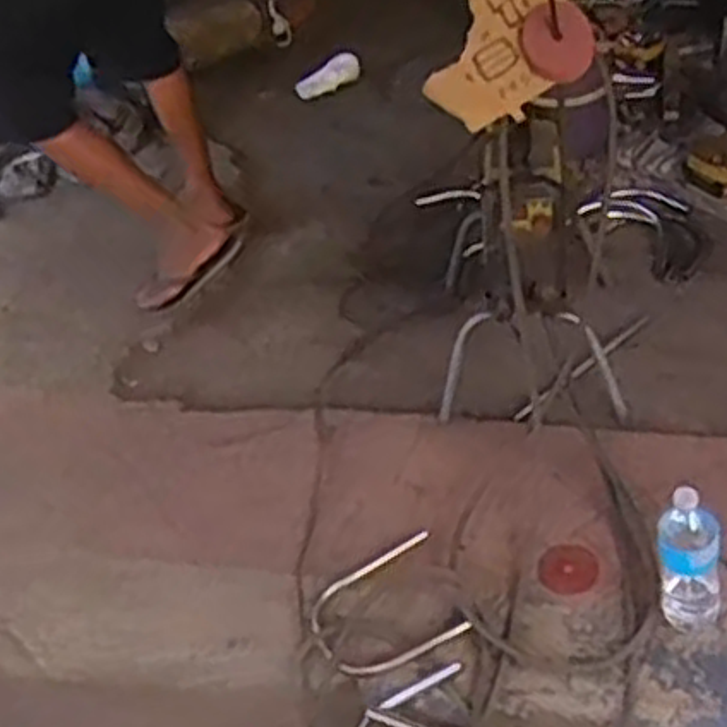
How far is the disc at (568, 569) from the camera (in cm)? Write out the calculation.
Edge pixels: (536, 569), (600, 569)
Real size ≈ 9.5 cm
Size in pixels = 600 - 536 = 64 px
Focal length ≈ 1060 px
Distance = focal length × real size / size in pixels = 1060 × 9.5 / 64 = 157.3 cm
